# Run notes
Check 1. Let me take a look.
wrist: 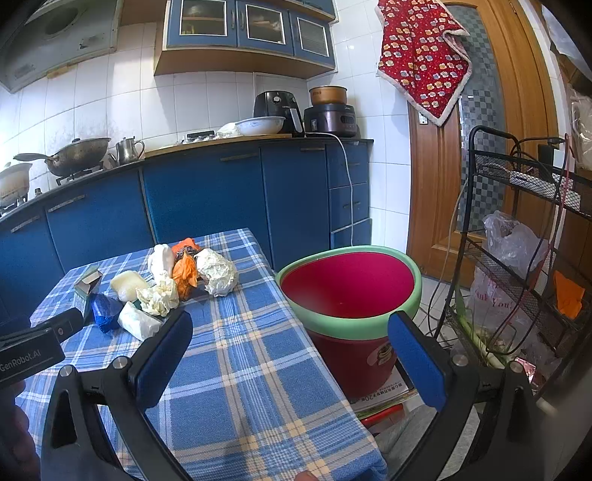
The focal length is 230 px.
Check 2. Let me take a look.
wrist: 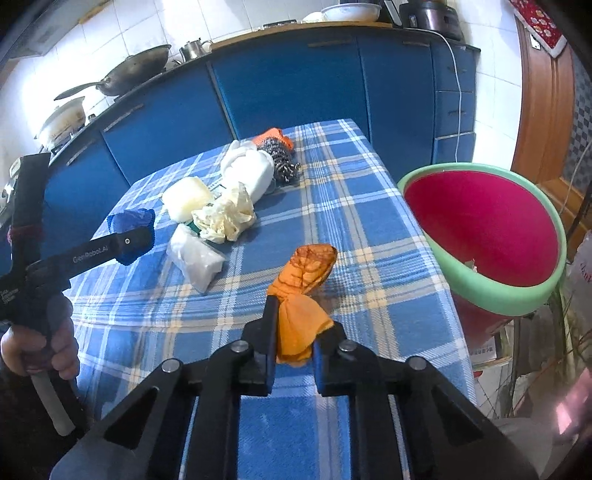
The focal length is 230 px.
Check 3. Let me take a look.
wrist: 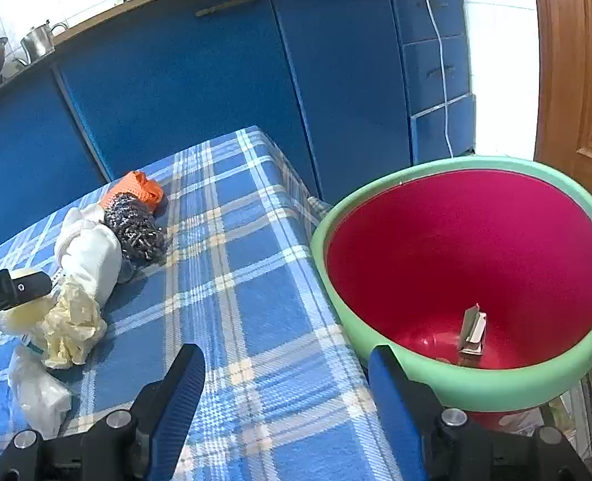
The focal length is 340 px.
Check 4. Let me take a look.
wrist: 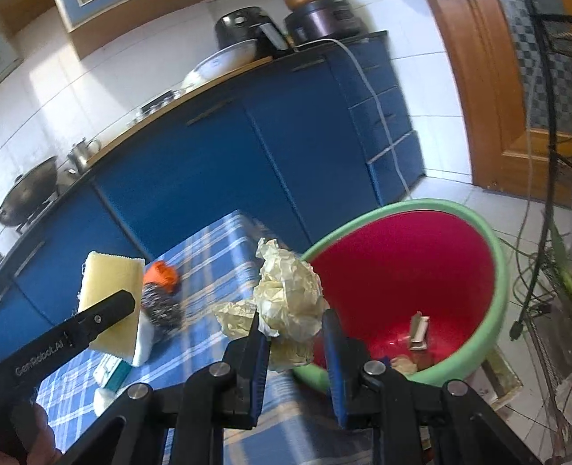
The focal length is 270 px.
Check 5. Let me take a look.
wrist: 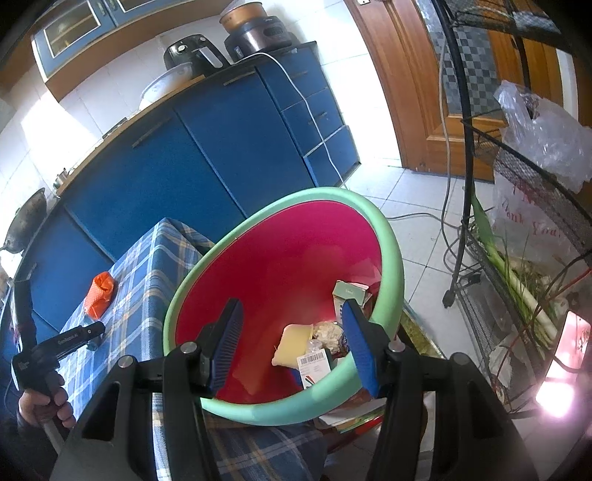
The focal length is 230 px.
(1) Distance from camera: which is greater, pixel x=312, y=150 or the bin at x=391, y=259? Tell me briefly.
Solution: That would be pixel x=312, y=150.
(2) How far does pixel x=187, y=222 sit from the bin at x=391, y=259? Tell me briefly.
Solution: I'd say 72.4 centimeters.
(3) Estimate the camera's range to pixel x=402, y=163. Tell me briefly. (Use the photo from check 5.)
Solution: Approximately 103.1 centimeters.
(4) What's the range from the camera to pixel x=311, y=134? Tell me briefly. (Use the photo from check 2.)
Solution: I'd say 36.3 centimeters.
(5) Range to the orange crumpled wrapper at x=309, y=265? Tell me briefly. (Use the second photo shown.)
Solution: 11.7 centimeters from the camera.
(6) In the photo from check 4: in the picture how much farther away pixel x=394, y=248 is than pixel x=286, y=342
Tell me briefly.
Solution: Estimated 23.9 centimeters.
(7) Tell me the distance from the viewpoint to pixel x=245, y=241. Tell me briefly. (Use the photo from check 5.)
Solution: I'd say 30.4 centimeters.
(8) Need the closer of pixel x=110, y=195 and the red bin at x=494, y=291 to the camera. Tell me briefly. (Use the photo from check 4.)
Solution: The red bin at x=494, y=291.
